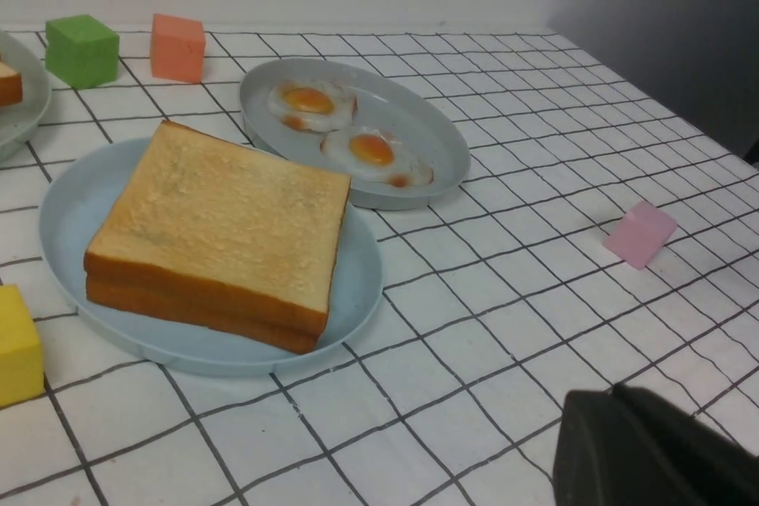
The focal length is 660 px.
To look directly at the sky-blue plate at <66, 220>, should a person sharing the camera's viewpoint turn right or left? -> left
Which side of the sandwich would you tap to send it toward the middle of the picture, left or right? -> left
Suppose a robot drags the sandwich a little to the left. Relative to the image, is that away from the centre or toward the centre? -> away from the centre
